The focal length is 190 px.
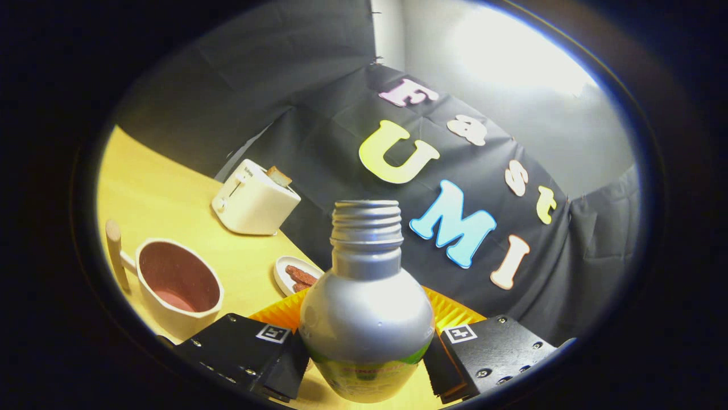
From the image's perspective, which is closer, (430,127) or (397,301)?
(397,301)

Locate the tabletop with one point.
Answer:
(159, 188)

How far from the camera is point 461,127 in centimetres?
80.3

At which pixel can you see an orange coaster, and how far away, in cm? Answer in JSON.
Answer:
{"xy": [455, 312], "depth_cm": 8.4}

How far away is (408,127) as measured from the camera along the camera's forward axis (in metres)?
0.796

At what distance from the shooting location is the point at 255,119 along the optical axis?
27.50 inches

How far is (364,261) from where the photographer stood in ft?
0.245

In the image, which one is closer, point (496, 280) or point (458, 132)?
point (496, 280)

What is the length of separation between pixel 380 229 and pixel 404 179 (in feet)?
2.271

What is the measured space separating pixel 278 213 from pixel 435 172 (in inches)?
24.87

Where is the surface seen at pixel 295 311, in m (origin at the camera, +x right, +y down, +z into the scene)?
(-0.043, 0.066, 0.088)

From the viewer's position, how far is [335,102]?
0.840 m

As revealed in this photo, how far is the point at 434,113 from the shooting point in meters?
0.824

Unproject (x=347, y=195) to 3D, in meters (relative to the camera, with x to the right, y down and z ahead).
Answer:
(-0.081, -0.077, 0.723)

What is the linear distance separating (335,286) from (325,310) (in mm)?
14

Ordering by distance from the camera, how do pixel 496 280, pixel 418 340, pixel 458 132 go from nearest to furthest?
pixel 418 340
pixel 496 280
pixel 458 132

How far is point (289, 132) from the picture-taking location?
0.801m

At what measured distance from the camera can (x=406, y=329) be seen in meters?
0.062

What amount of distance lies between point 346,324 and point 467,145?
97.6 centimetres
